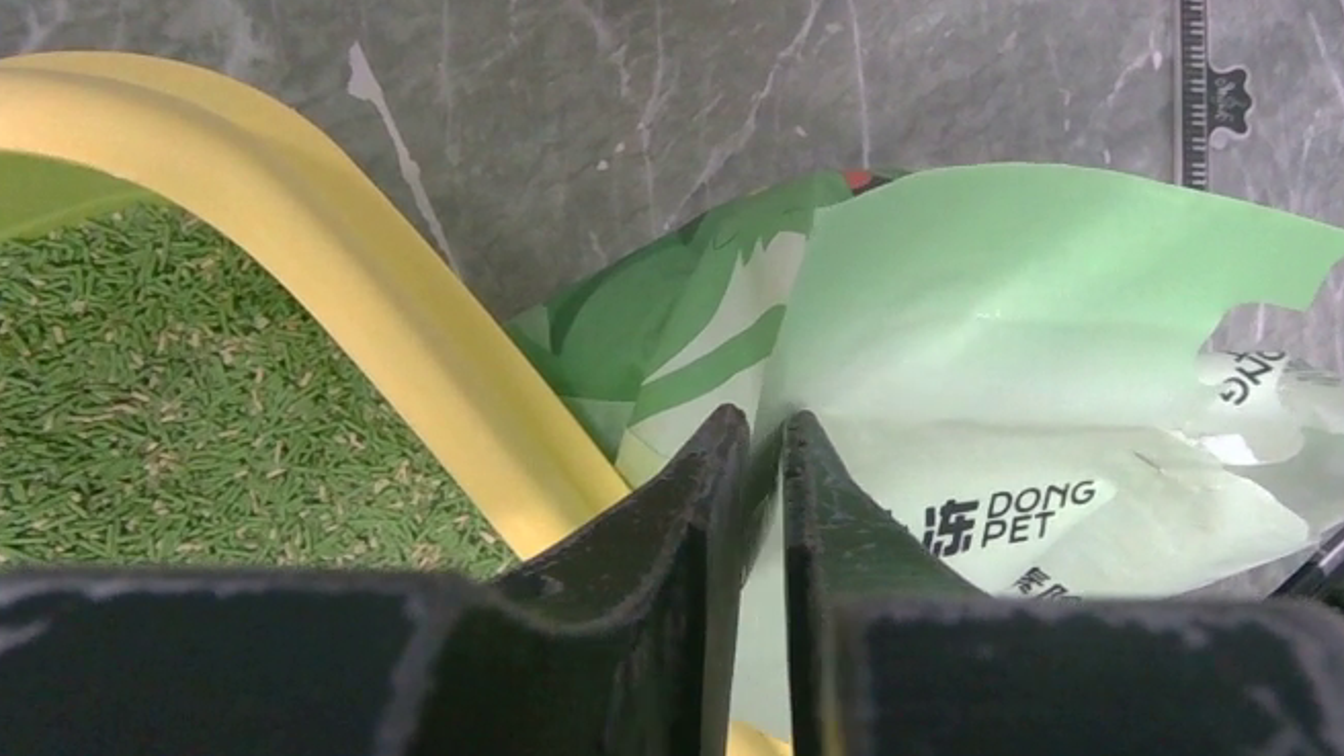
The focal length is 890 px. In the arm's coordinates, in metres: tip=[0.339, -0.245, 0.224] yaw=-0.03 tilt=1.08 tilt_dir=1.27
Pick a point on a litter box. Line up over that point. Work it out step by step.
Litter box: at (78, 132)
Where the gripper would land: (583, 422)
Gap right in the picture ≈ -0.111 m
Gap up in the picture ≈ 0.050 m
Picture right, in the arm's axes = (cos(yaw), sin(yaw)) = (cos(-0.03), sin(-0.03)) = (1.000, -0.030)
Picture up, in the arm's axes = (-sin(yaw), cos(yaw)) = (0.030, 1.000)
Move = gap right × picture right + gap up × picture up = -0.111 × (1.000, -0.030) + 0.050 × (0.030, 1.000) = (-0.110, 0.053) m
New position = tip + move = (0.339, -0.245) + (-0.110, 0.053) = (0.229, -0.192) m
Length of the move = √((-0.110)² + 0.053²) = 0.122 m
Lined up before the move (within 0.02 m)? 0.122 ≥ 0.02, so no
